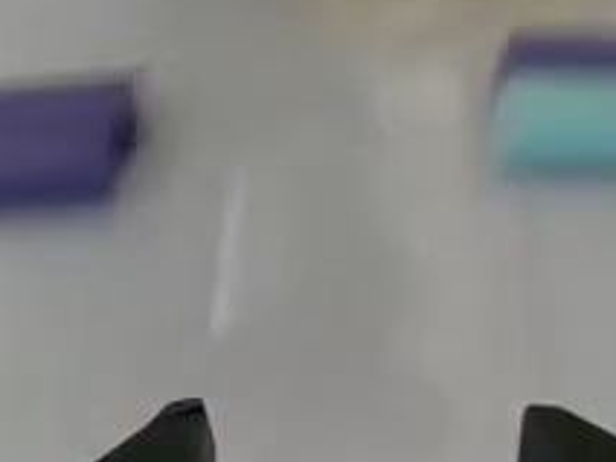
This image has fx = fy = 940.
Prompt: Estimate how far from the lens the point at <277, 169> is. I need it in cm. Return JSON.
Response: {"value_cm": 32.9}

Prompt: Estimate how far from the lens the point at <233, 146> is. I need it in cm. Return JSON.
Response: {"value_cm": 33.7}

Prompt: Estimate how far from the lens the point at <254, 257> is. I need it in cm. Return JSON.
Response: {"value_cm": 30.3}

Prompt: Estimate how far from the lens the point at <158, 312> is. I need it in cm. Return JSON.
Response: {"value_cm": 28.9}

